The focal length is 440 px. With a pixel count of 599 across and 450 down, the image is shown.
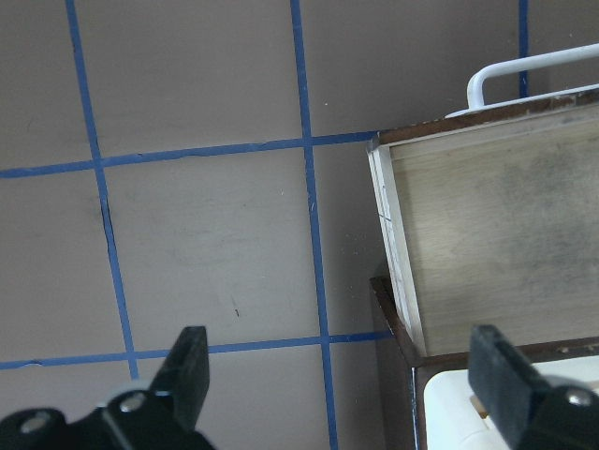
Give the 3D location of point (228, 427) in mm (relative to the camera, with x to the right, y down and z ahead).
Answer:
(-99, 258, 553)

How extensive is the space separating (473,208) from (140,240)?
1.198ft

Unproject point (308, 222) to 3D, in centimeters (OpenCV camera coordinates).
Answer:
(0.2, -0.1, 50.6)

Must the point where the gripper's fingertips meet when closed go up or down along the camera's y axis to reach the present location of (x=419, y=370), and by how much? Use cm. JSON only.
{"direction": "down", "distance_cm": 6.3}

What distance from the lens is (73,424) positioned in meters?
0.101

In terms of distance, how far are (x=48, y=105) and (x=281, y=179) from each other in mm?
272

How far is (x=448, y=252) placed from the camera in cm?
38.3

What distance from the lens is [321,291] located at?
52.1 cm

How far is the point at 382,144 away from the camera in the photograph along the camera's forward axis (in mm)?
310

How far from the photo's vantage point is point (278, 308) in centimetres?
52.5

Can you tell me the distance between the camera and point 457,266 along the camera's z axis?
383 millimetres

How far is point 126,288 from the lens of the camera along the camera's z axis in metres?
0.523

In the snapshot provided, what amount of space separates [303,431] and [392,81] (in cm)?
43.6

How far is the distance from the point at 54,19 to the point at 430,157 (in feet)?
1.388

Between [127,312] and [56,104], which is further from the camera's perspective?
[127,312]

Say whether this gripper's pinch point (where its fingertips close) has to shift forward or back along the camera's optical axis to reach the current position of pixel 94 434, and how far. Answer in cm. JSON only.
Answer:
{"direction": "back", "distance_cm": 6.5}

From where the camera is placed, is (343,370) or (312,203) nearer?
(312,203)

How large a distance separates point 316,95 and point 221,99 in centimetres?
10.5

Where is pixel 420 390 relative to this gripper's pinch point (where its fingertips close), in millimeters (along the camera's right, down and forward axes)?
(67, 77, 144)

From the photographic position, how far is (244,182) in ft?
1.638

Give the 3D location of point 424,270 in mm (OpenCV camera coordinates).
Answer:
(103, 41, 385)

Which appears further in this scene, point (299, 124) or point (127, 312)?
point (127, 312)

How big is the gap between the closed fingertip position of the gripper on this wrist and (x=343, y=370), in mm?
406

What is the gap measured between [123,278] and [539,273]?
0.445m

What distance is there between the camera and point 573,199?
376 millimetres
